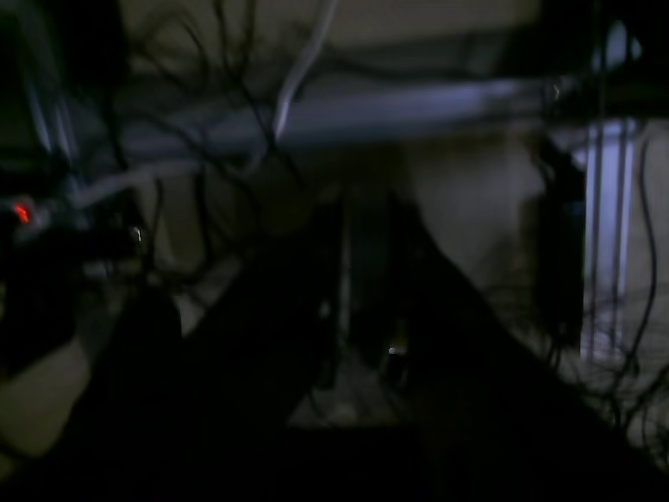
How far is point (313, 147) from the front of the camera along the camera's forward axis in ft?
2.48

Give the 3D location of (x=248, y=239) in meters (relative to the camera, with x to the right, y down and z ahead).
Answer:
(-0.146, -0.020, 0.813)

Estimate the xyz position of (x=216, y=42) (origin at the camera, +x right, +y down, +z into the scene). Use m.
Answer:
(-0.178, -0.316, 0.718)

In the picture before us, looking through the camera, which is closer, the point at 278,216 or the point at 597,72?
the point at 597,72

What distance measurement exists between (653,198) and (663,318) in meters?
0.20

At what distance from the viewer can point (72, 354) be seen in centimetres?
94.0

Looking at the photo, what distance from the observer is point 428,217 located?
0.75 m

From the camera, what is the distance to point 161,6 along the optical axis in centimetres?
72.2

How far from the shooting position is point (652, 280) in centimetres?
72.0

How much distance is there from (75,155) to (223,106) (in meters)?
0.25

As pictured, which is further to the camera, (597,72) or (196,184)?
(196,184)

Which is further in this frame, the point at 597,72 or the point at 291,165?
the point at 291,165

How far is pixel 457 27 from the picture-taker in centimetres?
63.8

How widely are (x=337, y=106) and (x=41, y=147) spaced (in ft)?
1.48

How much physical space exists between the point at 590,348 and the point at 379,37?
56.6cm

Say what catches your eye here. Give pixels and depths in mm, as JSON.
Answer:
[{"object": "aluminium frame leg", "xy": [605, 239], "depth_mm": 669}]

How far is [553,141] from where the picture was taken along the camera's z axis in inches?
25.91

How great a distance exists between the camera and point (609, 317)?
2.290ft
